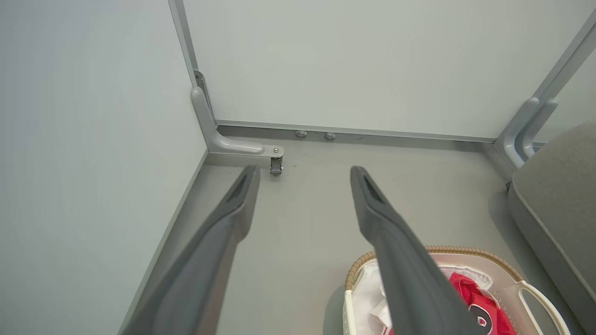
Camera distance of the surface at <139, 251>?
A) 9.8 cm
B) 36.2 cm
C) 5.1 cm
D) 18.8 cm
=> B
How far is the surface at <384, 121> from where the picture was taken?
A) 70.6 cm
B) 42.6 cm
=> A
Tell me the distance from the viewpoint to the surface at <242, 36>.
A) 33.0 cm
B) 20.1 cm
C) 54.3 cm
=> C
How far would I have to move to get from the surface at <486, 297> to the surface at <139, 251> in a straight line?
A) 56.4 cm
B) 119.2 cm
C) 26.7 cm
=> A
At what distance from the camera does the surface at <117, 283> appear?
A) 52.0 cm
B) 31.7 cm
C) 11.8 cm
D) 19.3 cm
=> B
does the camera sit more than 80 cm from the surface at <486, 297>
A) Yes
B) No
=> B
